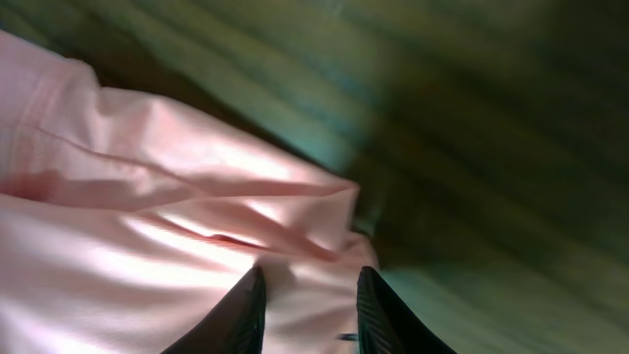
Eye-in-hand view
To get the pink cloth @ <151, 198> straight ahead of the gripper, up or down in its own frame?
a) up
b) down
a)
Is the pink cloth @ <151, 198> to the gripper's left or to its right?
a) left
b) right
a)
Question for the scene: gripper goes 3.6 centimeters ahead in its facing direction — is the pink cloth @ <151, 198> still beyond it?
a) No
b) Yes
a)
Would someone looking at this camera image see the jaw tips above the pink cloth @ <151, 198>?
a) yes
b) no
b)
